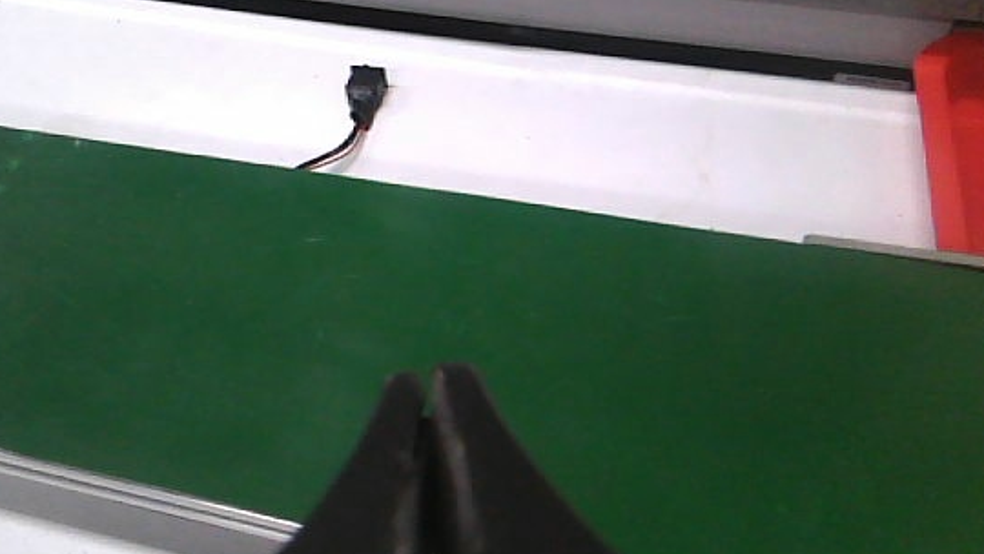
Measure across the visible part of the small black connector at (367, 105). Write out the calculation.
Actual span ≈ 3.6 cm
Opposite edges: (367, 66), (367, 128)
Apparent span = 128 - 66 = 62 px
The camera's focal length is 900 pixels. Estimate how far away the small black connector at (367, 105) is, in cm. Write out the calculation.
Depth = focal length * actual span / apparent span = 900 * 3.6 / 62 = 52.3 cm
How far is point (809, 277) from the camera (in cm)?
33.7
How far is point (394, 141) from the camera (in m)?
0.498
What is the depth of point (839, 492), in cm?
28.7
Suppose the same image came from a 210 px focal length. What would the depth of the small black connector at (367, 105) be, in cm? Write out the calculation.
Depth = focal length * actual span / apparent span = 210 * 3.6 / 62 = 12.2 cm
